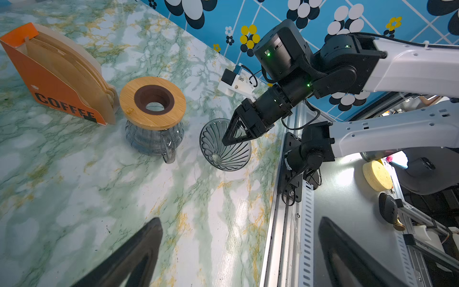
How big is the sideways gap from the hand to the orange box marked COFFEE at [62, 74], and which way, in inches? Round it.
left: 11
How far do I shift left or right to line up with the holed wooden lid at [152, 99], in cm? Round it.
left: 15
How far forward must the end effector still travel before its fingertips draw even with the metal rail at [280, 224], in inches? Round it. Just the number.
7
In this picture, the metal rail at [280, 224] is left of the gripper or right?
right
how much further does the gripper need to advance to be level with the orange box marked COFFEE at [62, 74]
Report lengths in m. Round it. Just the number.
0.20
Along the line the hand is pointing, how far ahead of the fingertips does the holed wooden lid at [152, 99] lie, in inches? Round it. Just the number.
9
